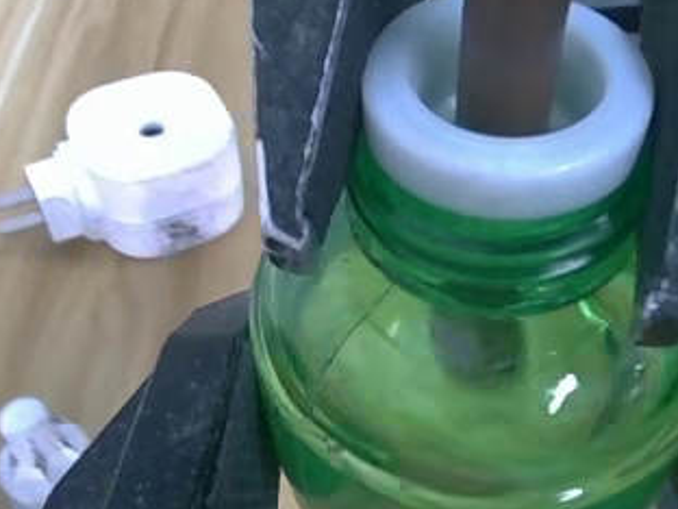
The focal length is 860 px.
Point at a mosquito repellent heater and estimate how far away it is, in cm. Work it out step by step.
Position in the image: (140, 164)
Edge pixels: (27, 176), (237, 159)
Span in the image = √((237 − 27)² + (176 − 159)²) = 211 px
Real span ≈ 7.2 cm
Depth = focal length × real span / span in the image = 860 × 7.2 / 211 = 29.3 cm
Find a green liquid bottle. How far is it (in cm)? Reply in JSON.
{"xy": [483, 418], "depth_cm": 6.6}
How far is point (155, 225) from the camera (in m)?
0.29
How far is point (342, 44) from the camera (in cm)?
6.4
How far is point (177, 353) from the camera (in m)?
0.07
